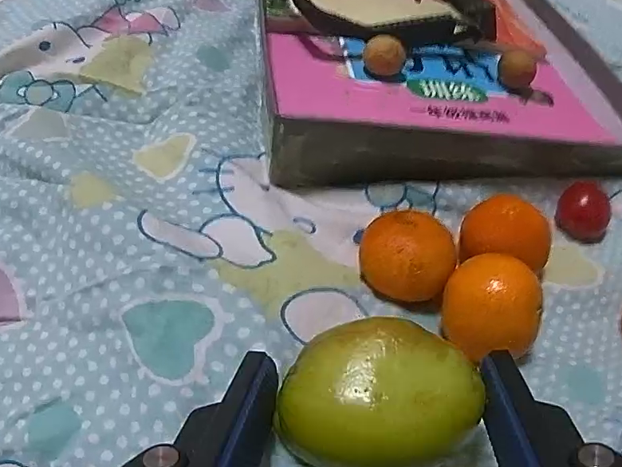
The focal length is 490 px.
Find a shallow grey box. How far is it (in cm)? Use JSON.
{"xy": [464, 160], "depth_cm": 22.1}
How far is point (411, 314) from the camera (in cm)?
18.0
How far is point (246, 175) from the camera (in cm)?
19.8
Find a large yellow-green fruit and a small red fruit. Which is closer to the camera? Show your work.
Large yellow-green fruit: pixel (379, 409), depth ≈ 10.5 cm
Small red fruit: pixel (584, 210), depth ≈ 22.4 cm
Compare the depths: 10.5 < 22.4
Answer: large yellow-green fruit
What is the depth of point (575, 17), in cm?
43.5
